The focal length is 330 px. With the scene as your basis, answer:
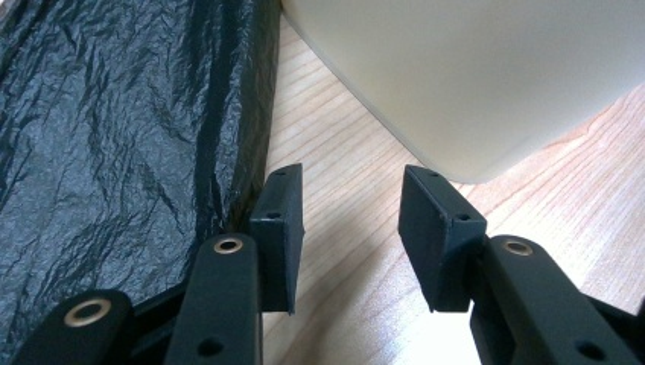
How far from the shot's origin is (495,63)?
0.09 m

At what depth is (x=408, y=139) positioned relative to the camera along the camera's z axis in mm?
135

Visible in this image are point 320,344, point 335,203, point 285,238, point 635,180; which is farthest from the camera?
point 635,180

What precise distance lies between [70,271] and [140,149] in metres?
0.04

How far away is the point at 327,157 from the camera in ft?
0.43

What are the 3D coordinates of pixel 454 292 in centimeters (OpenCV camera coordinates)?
(3.1, 2.6, 7.7)

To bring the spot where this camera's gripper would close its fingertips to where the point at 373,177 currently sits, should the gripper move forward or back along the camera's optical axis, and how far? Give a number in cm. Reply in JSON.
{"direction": "forward", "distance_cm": 1.9}

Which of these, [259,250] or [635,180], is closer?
[259,250]

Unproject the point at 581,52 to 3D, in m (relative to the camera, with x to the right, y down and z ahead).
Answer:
(0.063, -0.031, 0.079)

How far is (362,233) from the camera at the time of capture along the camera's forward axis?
121mm

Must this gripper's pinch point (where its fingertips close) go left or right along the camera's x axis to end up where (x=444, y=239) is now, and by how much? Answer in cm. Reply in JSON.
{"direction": "right", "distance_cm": 1.7}

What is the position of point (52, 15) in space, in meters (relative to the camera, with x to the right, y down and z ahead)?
(-0.109, -0.068, 0.133)

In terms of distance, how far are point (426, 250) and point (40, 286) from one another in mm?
114

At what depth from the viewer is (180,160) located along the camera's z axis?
11.9cm

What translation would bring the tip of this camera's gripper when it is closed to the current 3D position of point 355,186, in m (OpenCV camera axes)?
(0.003, -0.005, 0.016)

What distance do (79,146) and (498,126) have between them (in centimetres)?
14.4

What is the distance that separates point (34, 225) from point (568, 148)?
0.704ft

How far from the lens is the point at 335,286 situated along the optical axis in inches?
4.39

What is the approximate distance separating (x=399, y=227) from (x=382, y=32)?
69mm

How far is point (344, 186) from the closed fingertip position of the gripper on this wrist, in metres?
0.02

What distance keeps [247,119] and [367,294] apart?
0.243 ft

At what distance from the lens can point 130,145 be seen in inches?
4.69

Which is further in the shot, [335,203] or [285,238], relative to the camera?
[335,203]

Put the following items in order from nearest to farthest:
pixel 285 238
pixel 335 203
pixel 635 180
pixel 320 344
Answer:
pixel 285 238
pixel 320 344
pixel 335 203
pixel 635 180

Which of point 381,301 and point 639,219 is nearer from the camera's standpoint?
point 381,301

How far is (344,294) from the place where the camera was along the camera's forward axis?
11.1 cm

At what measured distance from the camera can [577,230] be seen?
0.438 ft
